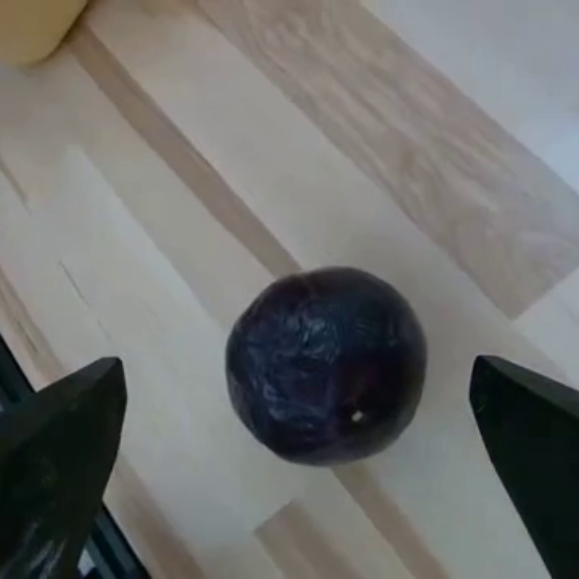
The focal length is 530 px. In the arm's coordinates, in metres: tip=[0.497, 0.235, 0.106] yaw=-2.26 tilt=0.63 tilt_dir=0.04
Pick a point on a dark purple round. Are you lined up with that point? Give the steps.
Dark purple round: at (325, 344)
Going straight down, the gripper lands at: (360, 370)
Offset right in the picture ≈ -0.010 m
Offset up in the picture ≈ 0.007 m
Picture right, in the arm's axes = (cos(yaw), sin(yaw)) = (cos(-2.26), sin(-2.26)) = (-0.636, -0.772)
Picture up, in the arm's axes = (-sin(yaw), cos(yaw)) = (0.772, -0.636)
Move = offset right × picture right + offset up × picture up = -0.010 × (-0.636, -0.772) + 0.007 × (0.772, -0.636) = (0.012, 0.003) m
Target = tip + move = (0.497, 0.235) + (0.012, 0.003) = (0.509, 0.238) m
Length of the move = √(0.012² + 0.003²) = 0.012 m
Lined up (within 0.02 m)? 0.012 < 0.02, so yes
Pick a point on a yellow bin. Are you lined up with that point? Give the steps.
Yellow bin: at (16, 29)
Going straight down, the gripper lands at: (360, 370)
Offset right in the picture ≈ -0.159 m
Offset up in the picture ≈ 0.152 m
Picture right, in the arm's axes = (cos(yaw), sin(yaw)) = (cos(-2.26), sin(-2.26)) = (-0.636, -0.772)
Picture up, in the arm's axes = (-sin(yaw), cos(yaw)) = (0.772, -0.636)
Move = offset right × picture right + offset up × picture up = -0.159 × (-0.636, -0.772) + 0.152 × (0.772, -0.636) = (0.218, 0.026) m
Target = tip + move = (0.497, 0.235) + (0.218, 0.026) = (0.715, 0.261) m
Length of the move = √(0.218² + 0.026²) = 0.220 m
Lined up (within 0.02 m)? 0.220 ≥ 0.02, so no
